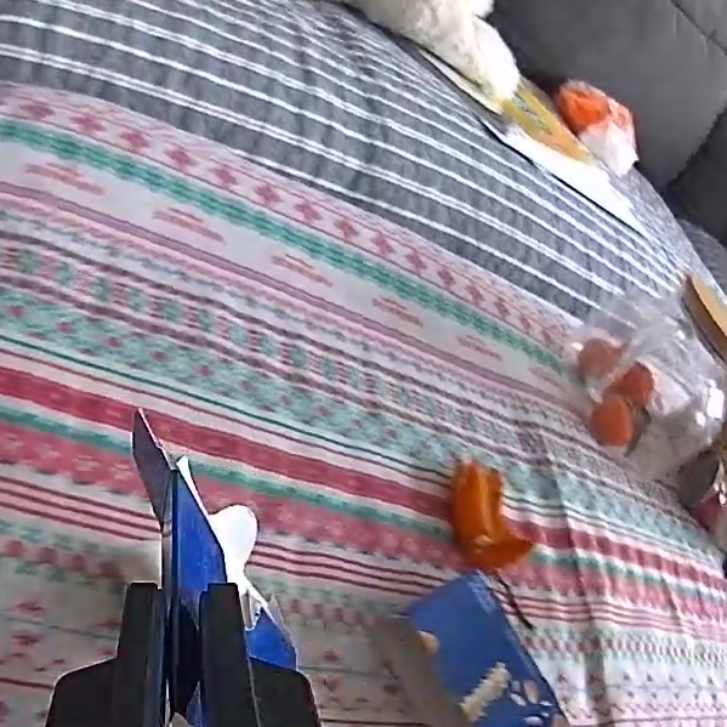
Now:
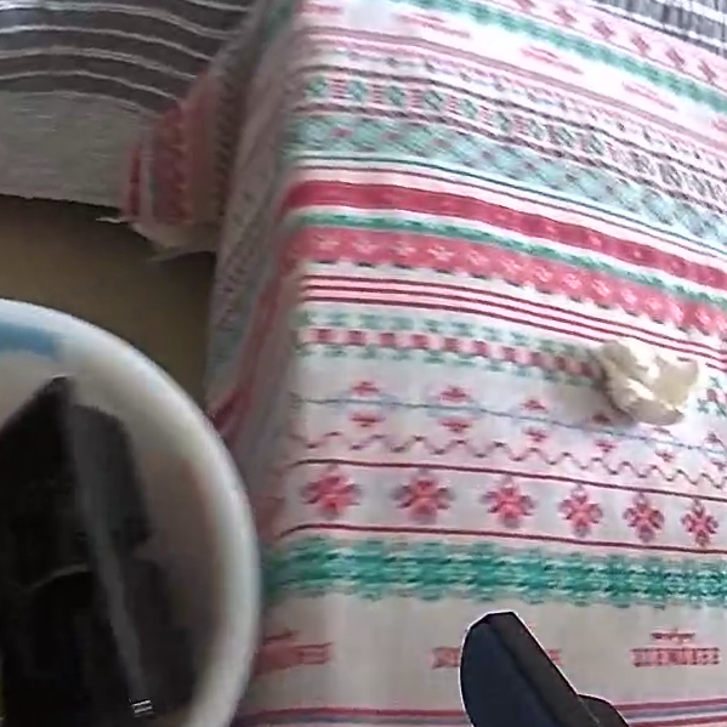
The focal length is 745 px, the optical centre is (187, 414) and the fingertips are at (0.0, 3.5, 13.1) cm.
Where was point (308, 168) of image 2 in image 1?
out of view
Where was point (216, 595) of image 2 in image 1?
out of view
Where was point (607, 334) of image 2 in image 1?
[145, 531]
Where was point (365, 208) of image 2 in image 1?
out of view
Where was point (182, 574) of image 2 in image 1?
out of view
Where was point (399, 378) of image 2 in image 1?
out of view
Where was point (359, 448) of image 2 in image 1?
out of view
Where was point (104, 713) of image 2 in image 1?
out of view
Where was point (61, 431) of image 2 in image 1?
out of view
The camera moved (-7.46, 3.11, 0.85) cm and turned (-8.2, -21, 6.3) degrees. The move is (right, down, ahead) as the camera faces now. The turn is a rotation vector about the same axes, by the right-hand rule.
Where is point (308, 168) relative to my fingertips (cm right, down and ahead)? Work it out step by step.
Same point in image 1: out of view, so can't triangulate
Estimated depth: about 28.3 cm
Right of the camera: about 4.8 cm
Down from the camera: about -9.9 cm
Offset = (right, down, depth) - fingertips = (4.8, -9.9, 28.3) - (0.0, 3.5, 13.1) = (4.8, -13.4, 15.2) cm
Would closing now pinch that exact spot? no
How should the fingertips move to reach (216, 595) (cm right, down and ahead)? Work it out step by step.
Same point in image 1: out of view, so can't triangulate
Estimated depth: about 21.2 cm
Right of the camera = (x - centre x) * depth / focal length = (216 - 187) * 21.2 / 745 = 0.8 cm
Down from the camera = (y - centre y) * depth / focal length = (595 - 414) * 21.2 / 745 = 5.2 cm
Offset = (right, down, depth) - fingertips = (0.8, 5.2, 21.2) - (0.0, 3.5, 13.1) = (0.8, 1.7, 8.1) cm
Would closing now pinch that exact spot? no
